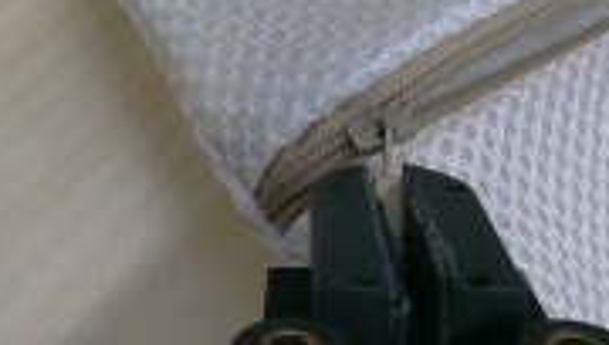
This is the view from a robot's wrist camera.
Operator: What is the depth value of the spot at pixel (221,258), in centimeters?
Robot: 14.0 cm.
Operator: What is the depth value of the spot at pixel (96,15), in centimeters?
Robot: 15.9 cm.
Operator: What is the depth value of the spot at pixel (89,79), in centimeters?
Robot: 15.2 cm.
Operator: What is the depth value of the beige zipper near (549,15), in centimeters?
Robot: 13.4 cm.
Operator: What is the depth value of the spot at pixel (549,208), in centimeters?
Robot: 12.8 cm.
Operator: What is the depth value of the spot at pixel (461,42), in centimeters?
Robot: 11.7 cm.
